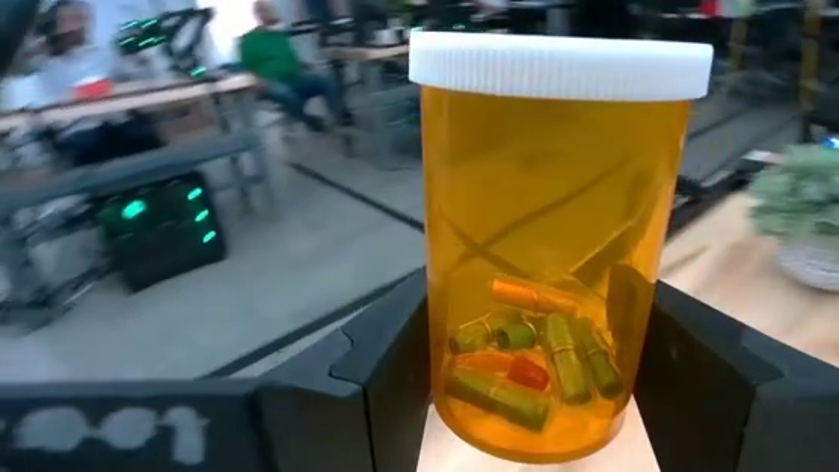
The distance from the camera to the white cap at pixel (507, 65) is 6.9 centimetres.
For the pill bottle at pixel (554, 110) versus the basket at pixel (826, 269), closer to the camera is the pill bottle.
